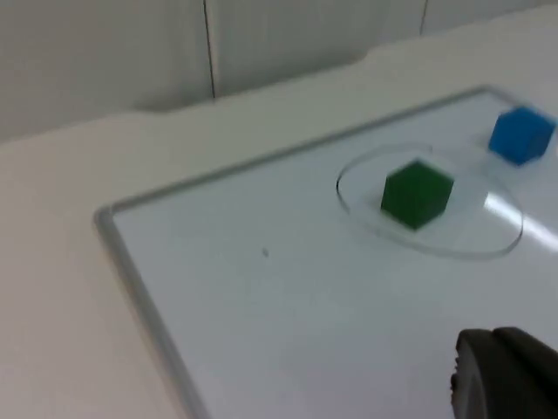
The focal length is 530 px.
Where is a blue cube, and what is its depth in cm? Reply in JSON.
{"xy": [520, 134], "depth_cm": 63.6}
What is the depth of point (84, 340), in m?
0.462
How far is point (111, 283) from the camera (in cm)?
51.1
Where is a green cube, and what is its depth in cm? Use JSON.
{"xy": [418, 195], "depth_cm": 53.7}
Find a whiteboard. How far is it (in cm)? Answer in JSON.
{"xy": [288, 315], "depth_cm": 48.3}
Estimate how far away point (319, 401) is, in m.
0.421
